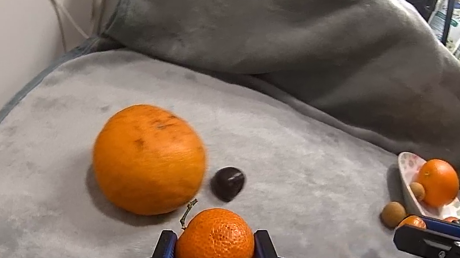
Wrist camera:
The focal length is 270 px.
Operator: In camera-relative terms, what left/right, up/down and forward/back movement carries the dark plum at (229, 183) to the position of the small mandarin at (215, 255)? I need it in cm. Count right and up and forward as positive. Answer in JSON.
Robot: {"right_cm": -1.0, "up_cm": -2.3, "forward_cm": -9.1}
Operator: if the fingers only open to 1 centimeter, is the dark plum at (229, 183) too wide for them? Answer in JSON.
Robot: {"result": true}
